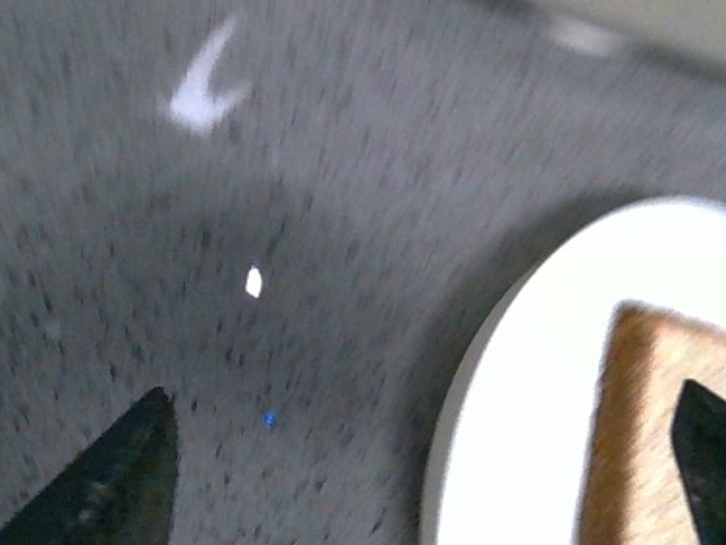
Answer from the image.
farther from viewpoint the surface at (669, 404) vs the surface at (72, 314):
the surface at (669, 404)
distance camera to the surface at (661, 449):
8 in
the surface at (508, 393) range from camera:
8 in
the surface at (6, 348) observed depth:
6 in
